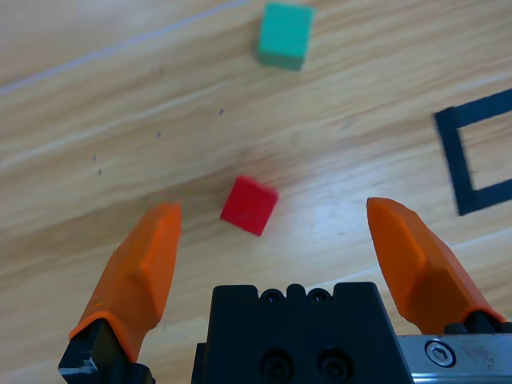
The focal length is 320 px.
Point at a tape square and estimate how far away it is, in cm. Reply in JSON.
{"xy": [455, 165], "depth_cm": 29.8}
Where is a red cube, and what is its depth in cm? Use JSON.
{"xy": [249, 205], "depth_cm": 27.1}
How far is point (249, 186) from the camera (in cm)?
26.7
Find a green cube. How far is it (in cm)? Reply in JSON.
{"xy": [284, 34], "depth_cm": 25.2}
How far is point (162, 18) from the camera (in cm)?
29.5
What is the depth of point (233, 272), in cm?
32.3
